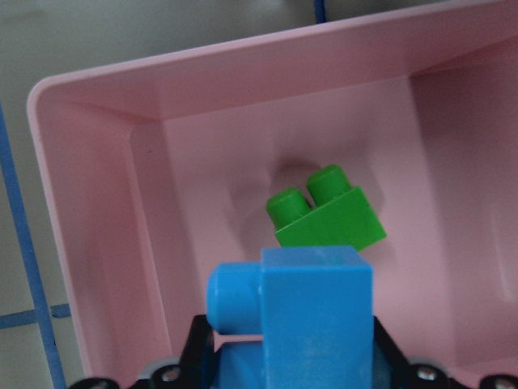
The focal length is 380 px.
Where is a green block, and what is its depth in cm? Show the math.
Pixel: (342, 219)
Edge pixels: (281, 243), (365, 196)
Span in pixels = √((365 − 281)² + (243 − 196)²) = 96 px
Real span ≈ 6.2 cm
Depth = focal length × real span / span in pixels = 380 × 6.2 / 96 = 24.5 cm
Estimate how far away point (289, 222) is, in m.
0.248
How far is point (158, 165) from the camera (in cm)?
27.6
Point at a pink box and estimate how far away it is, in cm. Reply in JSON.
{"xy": [166, 150], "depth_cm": 27.5}
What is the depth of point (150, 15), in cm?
27.2
